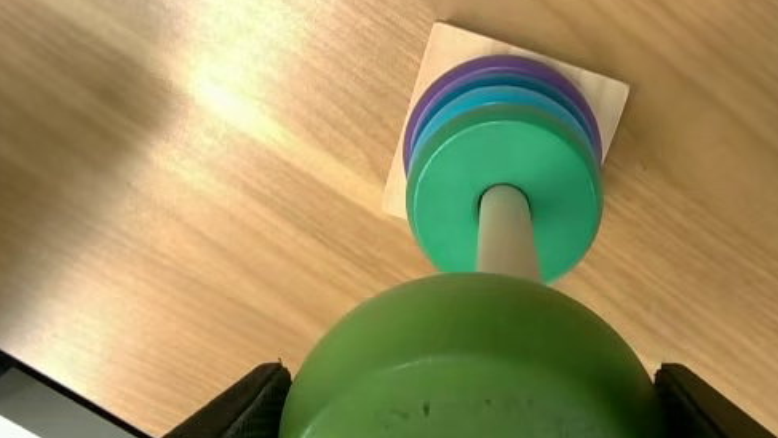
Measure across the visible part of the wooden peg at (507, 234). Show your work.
Actual span ≈ 1.3 cm
Edges: (478, 234), (532, 234)
Span in the image = 532 - 478 = 54 px
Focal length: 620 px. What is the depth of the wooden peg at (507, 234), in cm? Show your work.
Depth = focal length * actual span / span in the image = 620 * 1.3 / 54 = 14.9 cm
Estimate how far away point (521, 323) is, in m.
0.076
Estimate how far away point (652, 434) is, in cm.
7.8
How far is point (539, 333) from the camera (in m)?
0.076
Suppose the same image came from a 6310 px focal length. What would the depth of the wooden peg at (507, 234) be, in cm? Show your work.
Depth = focal length * actual span / span in the image = 6310 * 1.3 / 54 = 151.9 cm
